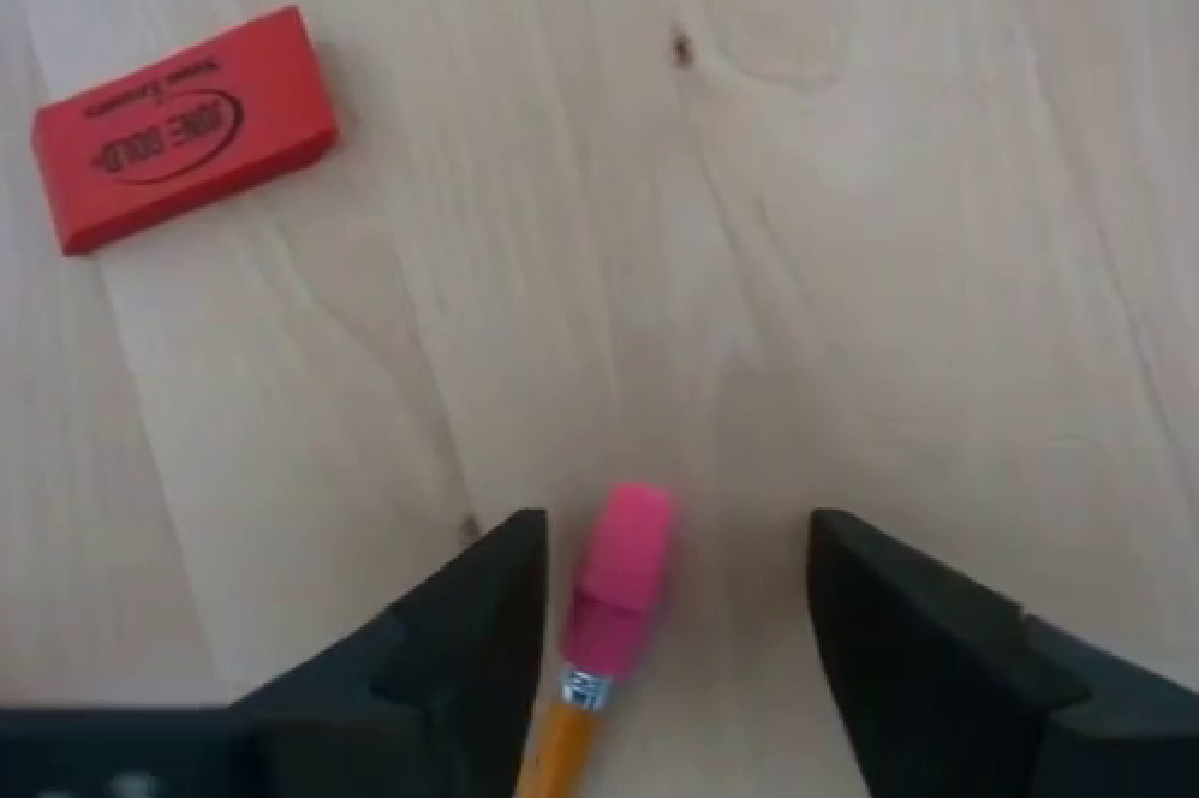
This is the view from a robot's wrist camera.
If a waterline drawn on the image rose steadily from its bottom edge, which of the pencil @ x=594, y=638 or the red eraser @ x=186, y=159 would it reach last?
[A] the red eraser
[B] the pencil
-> A
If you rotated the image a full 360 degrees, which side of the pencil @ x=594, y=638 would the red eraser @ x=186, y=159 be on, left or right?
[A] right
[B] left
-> B
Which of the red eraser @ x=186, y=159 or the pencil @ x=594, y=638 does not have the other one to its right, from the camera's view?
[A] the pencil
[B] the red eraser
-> A
